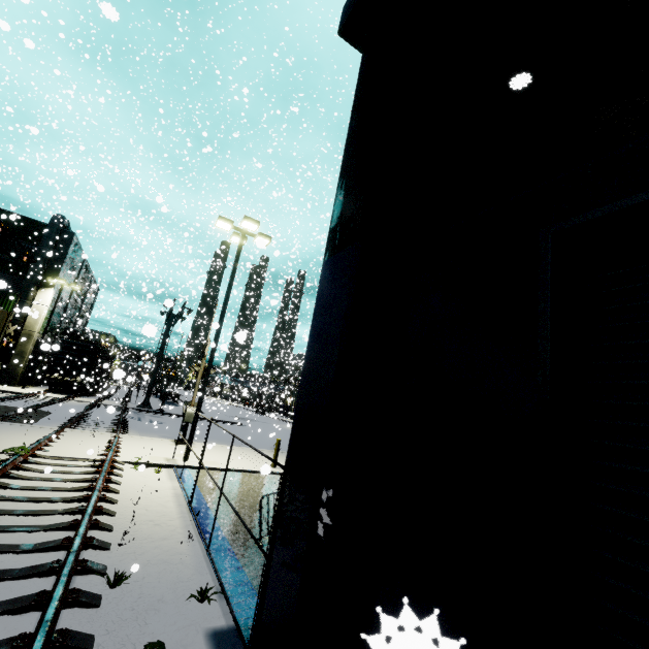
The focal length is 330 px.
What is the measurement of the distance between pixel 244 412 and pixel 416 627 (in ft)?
197

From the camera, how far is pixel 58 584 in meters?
3.88

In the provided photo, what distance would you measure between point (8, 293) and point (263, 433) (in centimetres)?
2568

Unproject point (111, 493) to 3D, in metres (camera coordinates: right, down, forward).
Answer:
(-5.12, 4.06, 7.87)

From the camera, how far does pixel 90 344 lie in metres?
31.2

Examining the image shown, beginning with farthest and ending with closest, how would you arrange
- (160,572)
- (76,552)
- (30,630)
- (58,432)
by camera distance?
(58,432), (160,572), (76,552), (30,630)

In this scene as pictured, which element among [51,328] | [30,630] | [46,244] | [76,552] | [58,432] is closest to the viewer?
[30,630]

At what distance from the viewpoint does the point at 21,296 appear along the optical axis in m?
28.3

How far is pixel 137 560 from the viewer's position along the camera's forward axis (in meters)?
5.36

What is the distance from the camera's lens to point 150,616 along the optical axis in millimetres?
4186

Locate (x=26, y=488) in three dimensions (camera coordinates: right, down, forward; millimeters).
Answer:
(-6589, 3617, 7215)

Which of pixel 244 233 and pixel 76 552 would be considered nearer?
pixel 76 552

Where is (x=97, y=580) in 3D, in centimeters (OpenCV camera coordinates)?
(-317, 356, 455)

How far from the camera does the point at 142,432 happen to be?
18.6 metres

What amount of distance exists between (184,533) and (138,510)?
157cm

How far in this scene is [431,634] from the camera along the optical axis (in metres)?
0.54

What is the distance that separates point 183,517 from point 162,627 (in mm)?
3771

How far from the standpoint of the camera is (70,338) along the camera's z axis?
30511mm

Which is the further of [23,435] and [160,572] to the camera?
[23,435]

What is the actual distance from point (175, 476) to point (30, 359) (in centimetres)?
3006

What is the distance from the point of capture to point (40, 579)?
434cm

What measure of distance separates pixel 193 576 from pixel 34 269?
34462 millimetres
